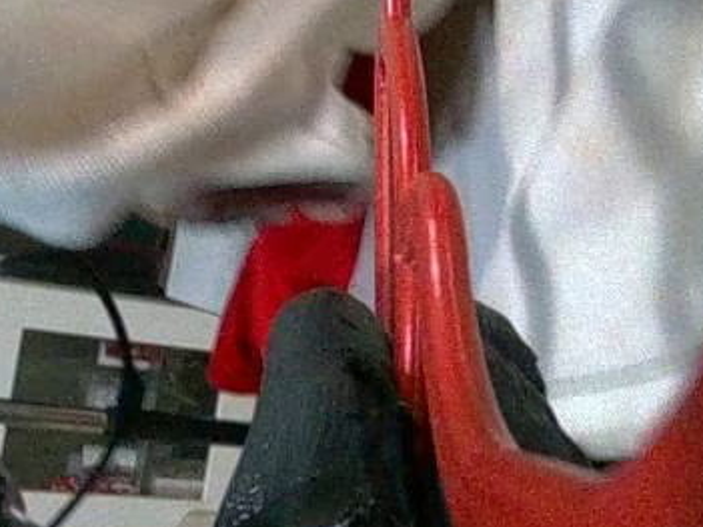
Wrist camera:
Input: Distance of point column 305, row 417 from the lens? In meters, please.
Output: 0.068 meters
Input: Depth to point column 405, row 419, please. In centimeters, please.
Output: 7.1 centimeters
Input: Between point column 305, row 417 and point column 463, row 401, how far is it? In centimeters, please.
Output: 1.3 centimeters
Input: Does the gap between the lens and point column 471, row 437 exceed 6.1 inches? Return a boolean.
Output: False
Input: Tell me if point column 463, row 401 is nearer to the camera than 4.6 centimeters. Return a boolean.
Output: False
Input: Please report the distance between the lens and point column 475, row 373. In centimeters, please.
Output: 6.6 centimeters
